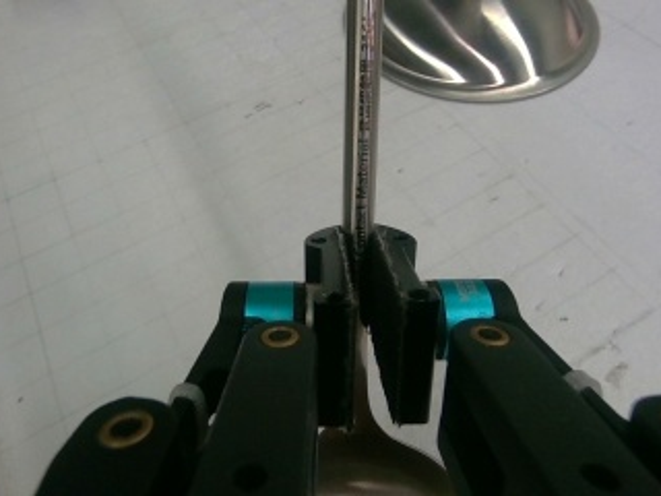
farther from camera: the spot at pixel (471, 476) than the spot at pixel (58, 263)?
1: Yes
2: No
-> 2
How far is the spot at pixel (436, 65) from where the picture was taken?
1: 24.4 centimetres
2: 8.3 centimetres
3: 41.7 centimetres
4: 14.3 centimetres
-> 1
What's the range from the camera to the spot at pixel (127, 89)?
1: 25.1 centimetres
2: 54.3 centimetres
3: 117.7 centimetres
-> 1
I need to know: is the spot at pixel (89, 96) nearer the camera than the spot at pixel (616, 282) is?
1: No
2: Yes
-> 1
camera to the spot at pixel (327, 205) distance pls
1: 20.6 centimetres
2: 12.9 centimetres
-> 1
